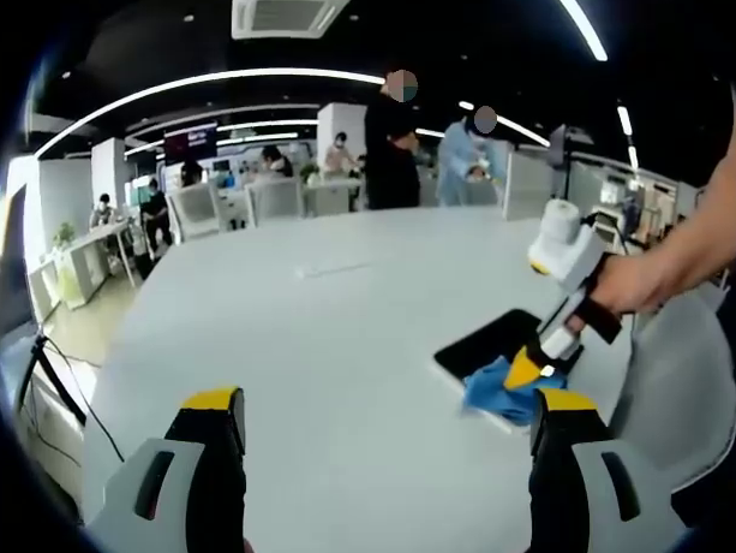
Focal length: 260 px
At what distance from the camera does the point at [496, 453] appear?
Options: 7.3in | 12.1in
7.3in
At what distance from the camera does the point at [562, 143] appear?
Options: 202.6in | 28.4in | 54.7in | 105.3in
54.7in
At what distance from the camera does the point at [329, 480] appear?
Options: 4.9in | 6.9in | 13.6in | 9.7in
6.9in
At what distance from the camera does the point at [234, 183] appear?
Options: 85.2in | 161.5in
161.5in
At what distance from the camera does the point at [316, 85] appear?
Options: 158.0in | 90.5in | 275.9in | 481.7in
158.0in
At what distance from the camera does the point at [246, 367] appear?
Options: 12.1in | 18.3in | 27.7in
12.1in
